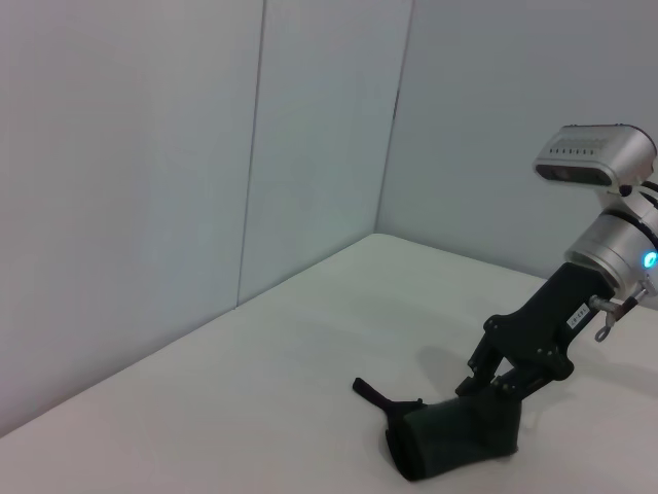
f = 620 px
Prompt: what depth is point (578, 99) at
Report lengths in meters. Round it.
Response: Approximately 0.84 m

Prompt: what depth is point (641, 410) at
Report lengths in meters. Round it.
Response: Approximately 0.62 m

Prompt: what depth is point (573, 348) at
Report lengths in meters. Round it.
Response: Approximately 0.73 m

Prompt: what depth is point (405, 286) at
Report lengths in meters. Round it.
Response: Approximately 0.83 m

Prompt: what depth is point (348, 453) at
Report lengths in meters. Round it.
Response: Approximately 0.50 m

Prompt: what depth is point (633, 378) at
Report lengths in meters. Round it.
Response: Approximately 0.68 m

